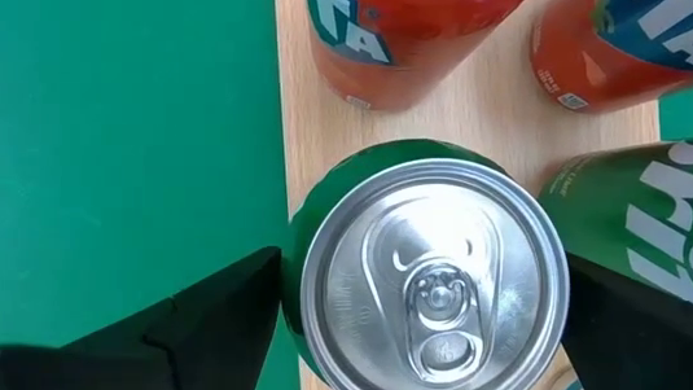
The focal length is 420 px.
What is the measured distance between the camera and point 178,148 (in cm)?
24.3

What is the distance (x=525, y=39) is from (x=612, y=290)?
0.163m

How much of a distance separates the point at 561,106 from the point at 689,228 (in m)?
0.108

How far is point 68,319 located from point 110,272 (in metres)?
0.034

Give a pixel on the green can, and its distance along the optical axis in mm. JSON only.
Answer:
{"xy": [429, 280], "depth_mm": 79}

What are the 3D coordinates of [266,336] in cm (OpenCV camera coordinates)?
(-1.8, 3.2, 9.7)

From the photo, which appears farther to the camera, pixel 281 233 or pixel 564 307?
pixel 281 233

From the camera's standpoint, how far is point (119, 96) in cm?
24.2

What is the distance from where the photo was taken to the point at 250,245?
9.60 inches

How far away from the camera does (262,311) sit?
0.307 feet

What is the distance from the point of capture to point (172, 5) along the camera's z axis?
0.242m

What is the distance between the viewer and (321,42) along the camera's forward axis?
14.0cm

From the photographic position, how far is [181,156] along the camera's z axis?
0.243 m

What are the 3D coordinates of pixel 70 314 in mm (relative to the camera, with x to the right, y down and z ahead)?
(-152, 66, 241)

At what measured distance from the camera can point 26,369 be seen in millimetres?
40

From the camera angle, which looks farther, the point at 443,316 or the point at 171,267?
the point at 171,267

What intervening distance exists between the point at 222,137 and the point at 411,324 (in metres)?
0.192
